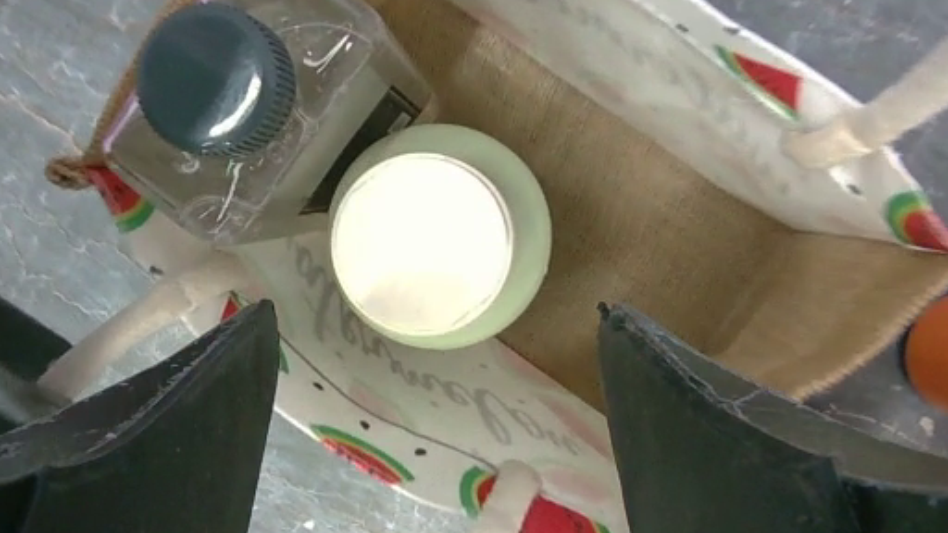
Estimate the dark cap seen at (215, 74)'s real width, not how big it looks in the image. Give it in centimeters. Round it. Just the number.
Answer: 4
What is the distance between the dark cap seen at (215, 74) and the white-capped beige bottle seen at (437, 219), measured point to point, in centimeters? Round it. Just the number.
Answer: 6
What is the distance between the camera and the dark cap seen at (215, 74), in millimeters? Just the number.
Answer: 163
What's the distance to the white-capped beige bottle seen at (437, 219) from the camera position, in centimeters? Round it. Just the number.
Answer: 18
